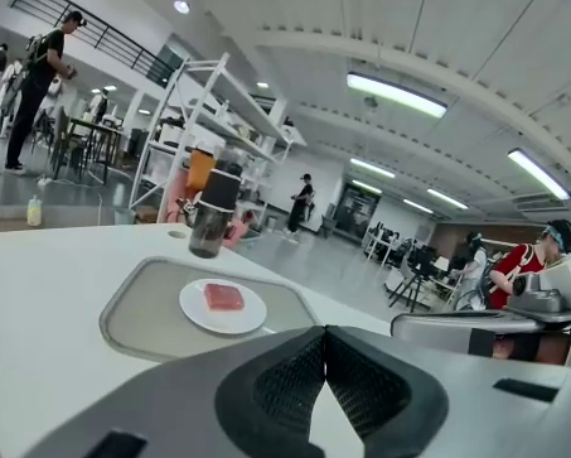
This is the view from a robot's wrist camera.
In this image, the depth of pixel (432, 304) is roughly 2615 millimeters.
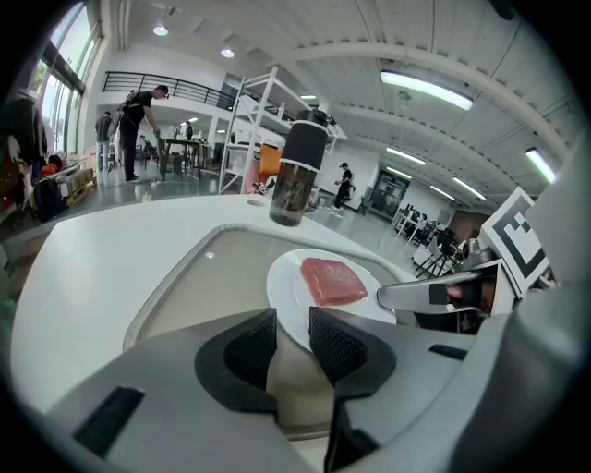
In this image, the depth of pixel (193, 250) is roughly 161 millimeters.
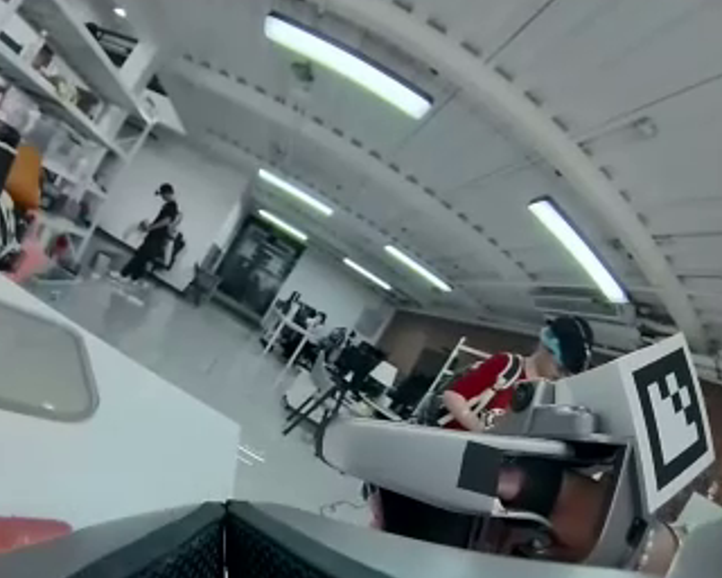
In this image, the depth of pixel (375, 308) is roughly 5192 millimeters.
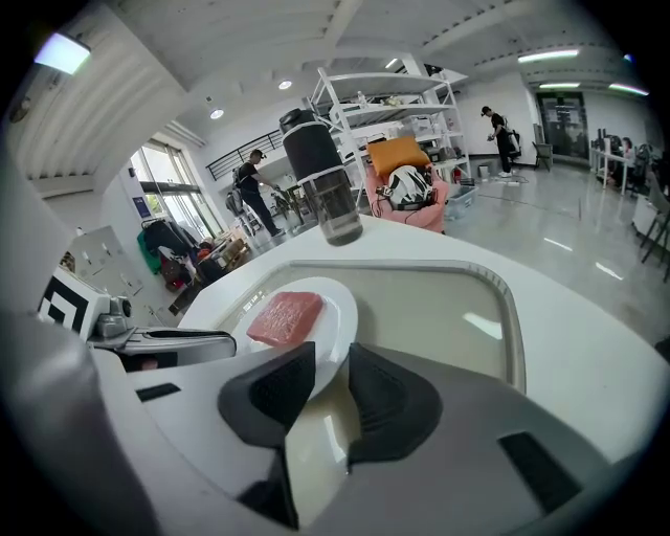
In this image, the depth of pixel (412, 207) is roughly 1165 millimeters.
